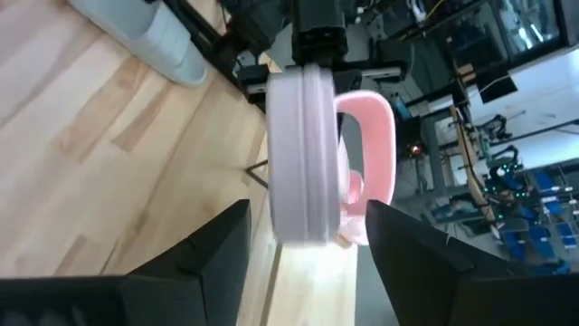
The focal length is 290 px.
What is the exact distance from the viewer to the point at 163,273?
0.189 ft

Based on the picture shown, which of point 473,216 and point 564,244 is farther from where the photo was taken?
point 564,244

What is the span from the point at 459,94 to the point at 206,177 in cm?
395.0

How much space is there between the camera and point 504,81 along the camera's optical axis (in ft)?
11.268

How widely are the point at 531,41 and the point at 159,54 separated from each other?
17.734 ft

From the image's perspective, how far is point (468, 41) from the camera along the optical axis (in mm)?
4320

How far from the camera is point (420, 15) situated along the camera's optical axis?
4.047 m

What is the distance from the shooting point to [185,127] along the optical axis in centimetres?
52.8

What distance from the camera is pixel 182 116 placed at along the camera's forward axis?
530 millimetres

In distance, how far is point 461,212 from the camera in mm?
3279

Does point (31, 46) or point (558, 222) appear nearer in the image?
point (31, 46)

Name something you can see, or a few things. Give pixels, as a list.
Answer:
- slide (303, 155)

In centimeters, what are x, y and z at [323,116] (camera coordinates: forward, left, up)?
(14.3, -1.7, 2.1)

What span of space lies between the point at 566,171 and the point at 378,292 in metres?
3.461

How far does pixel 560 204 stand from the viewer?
13.452 ft

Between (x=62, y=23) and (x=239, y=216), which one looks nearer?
(x=239, y=216)

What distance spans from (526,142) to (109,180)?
456.1 cm

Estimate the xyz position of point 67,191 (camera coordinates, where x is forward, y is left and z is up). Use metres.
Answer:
(0.364, 0.275, -0.038)
